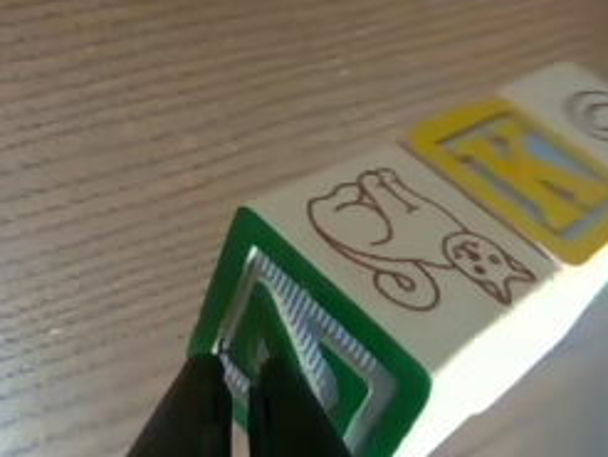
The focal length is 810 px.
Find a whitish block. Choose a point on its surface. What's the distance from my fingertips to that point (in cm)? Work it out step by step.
Where the fingertips would meet: at (235, 397), depth ≈ 9.5 cm
Whitish block: at (416, 268), depth ≈ 8.9 cm
Forward = object depth - fingertip depth = 8.9 - 9.5 = -0.6 cm
Right of the fingertips ≈ 2.0 cm
Down from the fingertips ≈ -1.7 cm
Straight-line distance = √(forward² + right² + down²) = √((-0.6)² + 2.0² + (-1.7)²) = 2.7 cm
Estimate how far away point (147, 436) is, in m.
0.072
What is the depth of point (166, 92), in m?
0.187
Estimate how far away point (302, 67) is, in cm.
21.0
